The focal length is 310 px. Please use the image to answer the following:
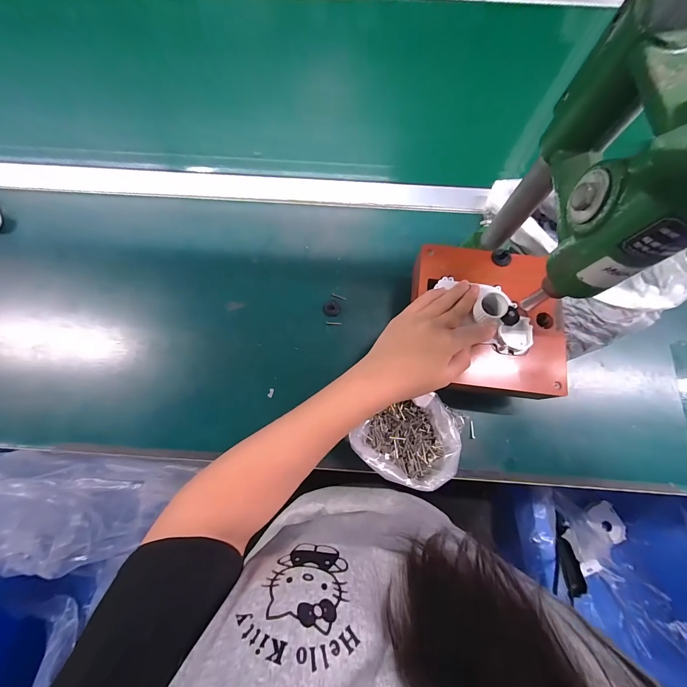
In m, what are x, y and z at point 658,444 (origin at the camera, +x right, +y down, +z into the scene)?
(0.365, 0.117, 0.357)

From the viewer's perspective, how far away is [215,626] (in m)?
0.205

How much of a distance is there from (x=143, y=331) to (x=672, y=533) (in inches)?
39.41

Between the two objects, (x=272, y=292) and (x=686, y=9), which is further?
(x=272, y=292)

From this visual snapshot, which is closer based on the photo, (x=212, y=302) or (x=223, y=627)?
(x=223, y=627)

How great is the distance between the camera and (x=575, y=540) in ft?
2.145

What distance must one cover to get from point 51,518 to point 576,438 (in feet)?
2.222

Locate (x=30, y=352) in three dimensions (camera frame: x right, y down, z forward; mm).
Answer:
(-388, 12, 382)

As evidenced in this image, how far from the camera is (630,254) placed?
0.172m

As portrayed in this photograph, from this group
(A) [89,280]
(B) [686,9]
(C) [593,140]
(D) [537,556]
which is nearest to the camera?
(B) [686,9]

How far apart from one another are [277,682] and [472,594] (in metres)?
0.139

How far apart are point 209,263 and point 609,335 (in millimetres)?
500

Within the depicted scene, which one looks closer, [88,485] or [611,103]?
[611,103]

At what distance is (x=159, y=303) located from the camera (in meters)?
0.397

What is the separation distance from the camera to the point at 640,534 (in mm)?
656

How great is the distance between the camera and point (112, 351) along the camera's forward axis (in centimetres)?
38.5

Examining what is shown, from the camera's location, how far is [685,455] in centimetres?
34.9

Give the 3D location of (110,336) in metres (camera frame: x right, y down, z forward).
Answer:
(-0.294, -0.008, 0.389)

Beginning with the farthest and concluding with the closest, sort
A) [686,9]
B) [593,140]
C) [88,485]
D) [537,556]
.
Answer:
[537,556] > [88,485] > [593,140] > [686,9]

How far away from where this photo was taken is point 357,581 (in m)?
0.247

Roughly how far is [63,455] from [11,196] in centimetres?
36.6

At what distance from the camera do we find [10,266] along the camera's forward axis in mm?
411

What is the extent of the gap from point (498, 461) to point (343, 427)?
0.200 meters
